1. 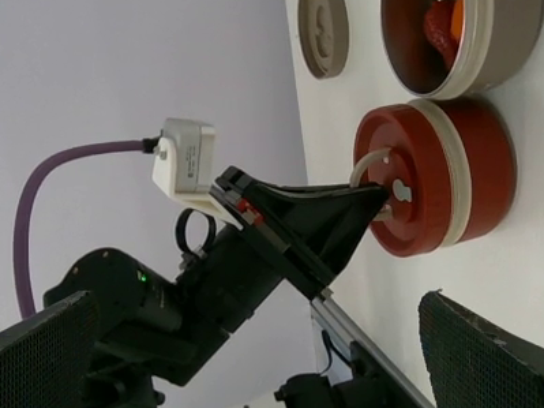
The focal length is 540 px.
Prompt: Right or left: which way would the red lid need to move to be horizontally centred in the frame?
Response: left

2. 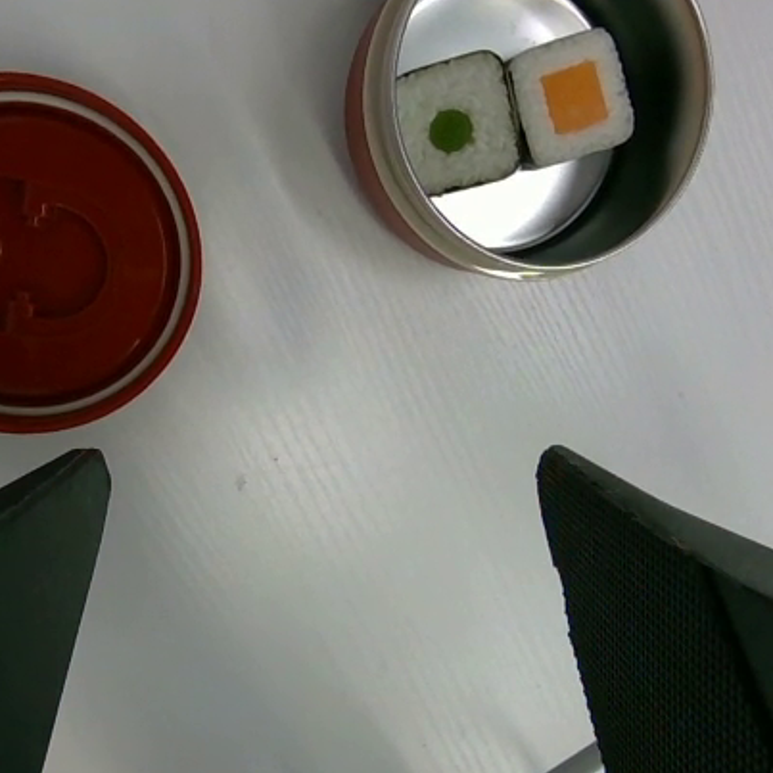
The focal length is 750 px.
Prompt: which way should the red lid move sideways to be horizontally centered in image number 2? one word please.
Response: right

